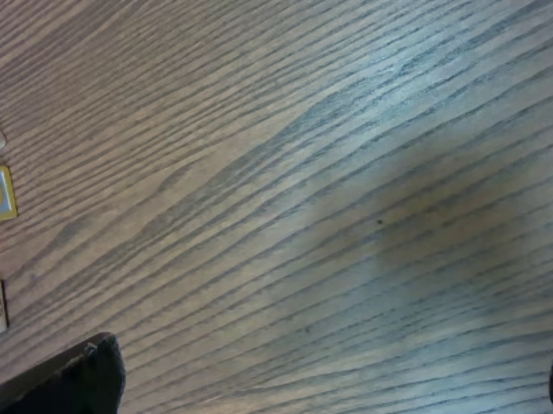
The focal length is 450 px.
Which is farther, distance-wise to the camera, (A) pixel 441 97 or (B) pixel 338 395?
(B) pixel 338 395

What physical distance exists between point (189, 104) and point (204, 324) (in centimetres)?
11.4

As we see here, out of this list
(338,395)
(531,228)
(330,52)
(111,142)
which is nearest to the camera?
(531,228)

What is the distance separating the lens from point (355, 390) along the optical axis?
0.22 m

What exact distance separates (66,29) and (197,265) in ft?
0.47

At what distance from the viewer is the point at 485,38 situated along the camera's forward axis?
0.18 m

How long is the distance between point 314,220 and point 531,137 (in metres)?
0.10

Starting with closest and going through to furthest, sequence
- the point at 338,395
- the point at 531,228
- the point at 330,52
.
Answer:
the point at 531,228 → the point at 330,52 → the point at 338,395

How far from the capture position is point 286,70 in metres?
0.21

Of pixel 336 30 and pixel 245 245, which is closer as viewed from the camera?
pixel 336 30

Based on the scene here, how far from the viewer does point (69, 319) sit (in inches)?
10.68

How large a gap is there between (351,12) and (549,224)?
128mm

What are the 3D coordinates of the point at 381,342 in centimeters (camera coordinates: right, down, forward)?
(5.1, 6.5, 21.0)

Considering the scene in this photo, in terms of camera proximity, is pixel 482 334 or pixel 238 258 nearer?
pixel 482 334

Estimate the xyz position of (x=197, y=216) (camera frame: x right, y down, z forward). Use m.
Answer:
(-0.039, 0.005, 0.234)

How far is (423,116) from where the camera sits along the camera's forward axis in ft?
0.62

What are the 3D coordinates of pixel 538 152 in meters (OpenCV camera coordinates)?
(0.111, -0.023, 0.175)

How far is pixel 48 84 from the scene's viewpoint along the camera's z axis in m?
0.25

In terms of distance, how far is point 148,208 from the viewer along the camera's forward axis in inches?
9.59

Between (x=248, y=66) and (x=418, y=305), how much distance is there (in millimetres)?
139

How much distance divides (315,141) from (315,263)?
59 millimetres

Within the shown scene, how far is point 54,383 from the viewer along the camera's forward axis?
0.08 m

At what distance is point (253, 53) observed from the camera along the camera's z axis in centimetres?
21.3
